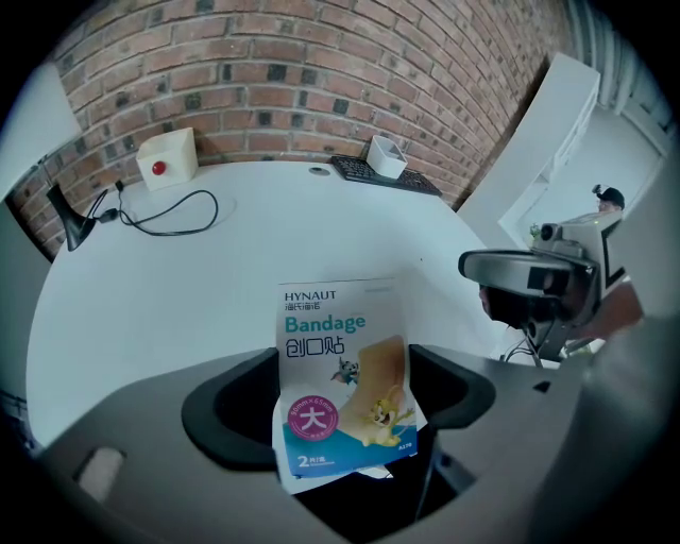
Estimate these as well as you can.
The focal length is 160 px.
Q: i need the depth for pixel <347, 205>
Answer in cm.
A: Estimated at 32.2 cm.
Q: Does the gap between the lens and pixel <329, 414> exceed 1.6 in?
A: Yes
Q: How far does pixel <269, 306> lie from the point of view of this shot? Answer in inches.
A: Approximately 6.5 in.
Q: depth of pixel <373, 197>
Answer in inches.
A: Close to 14.9 in.
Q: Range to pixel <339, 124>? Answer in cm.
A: Estimated at 36.7 cm.
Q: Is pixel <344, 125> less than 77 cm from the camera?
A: Yes
